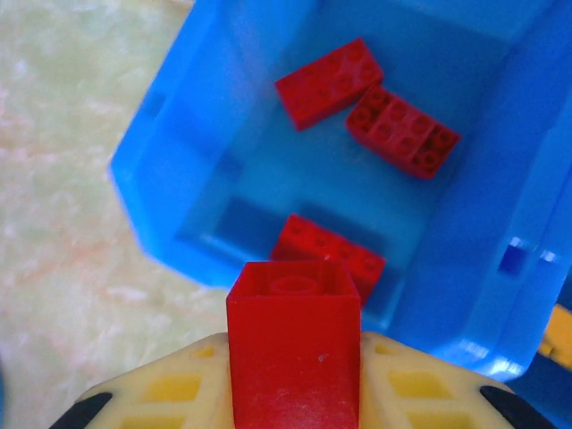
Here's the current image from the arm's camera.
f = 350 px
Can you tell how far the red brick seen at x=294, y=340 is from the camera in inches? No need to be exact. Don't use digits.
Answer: Three inches.
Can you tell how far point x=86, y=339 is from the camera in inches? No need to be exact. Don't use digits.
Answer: Ten inches.
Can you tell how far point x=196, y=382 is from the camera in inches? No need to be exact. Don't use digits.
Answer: Three inches.
